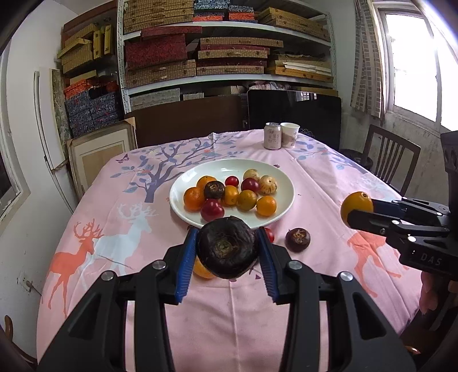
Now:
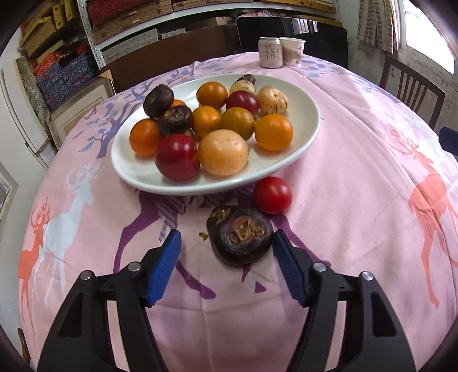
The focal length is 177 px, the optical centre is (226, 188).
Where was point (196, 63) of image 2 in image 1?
[214, 135]
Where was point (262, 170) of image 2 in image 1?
[261, 224]
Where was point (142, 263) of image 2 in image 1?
on the gripper
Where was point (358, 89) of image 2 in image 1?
[332, 168]
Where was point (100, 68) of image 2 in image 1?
[126, 112]
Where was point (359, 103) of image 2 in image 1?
[329, 180]
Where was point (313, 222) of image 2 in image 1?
hidden
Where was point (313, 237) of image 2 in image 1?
hidden
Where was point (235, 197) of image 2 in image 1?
hidden
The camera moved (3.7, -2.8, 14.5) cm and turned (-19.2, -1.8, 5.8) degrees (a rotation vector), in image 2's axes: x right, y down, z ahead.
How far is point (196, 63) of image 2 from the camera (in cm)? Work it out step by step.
In image 1: (214, 135)
Lens distortion: too large to triangulate
Estimated depth ≈ 49.2 cm
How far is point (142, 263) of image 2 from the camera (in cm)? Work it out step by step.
In image 1: it moves with the camera, so can't triangulate
Estimated depth ≈ 7.8 cm
